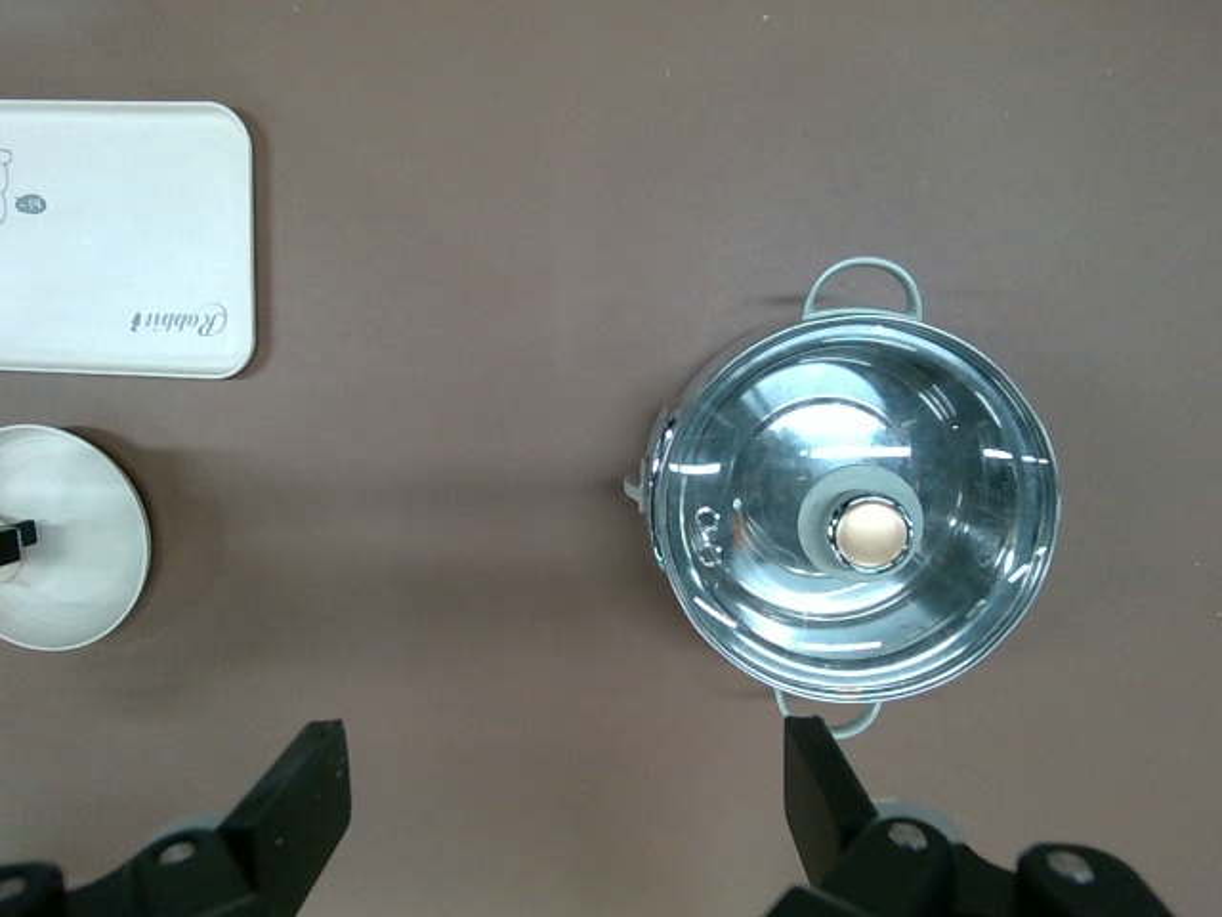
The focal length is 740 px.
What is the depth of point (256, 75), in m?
0.588
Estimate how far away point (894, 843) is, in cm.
10.2
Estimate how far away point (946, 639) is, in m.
0.473
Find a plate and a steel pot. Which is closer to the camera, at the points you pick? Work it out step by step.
Plate: pixel (67, 535), depth ≈ 64.9 cm
Steel pot: pixel (860, 507), depth ≈ 40.3 cm
Compare the depths: 40.3 < 64.9
Answer: steel pot
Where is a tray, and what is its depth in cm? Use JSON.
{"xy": [115, 241], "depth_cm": 61.4}
